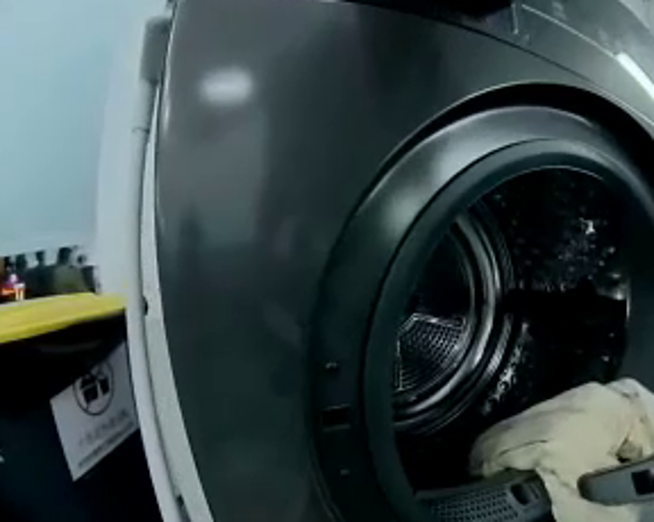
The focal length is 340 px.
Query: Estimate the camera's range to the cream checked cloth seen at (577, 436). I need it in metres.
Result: 0.242
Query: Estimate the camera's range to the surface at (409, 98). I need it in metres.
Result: 0.189
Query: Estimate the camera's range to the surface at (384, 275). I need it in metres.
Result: 0.197
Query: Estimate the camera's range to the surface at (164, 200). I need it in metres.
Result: 0.176
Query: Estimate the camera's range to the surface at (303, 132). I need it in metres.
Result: 0.183
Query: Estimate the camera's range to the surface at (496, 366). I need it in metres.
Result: 0.653
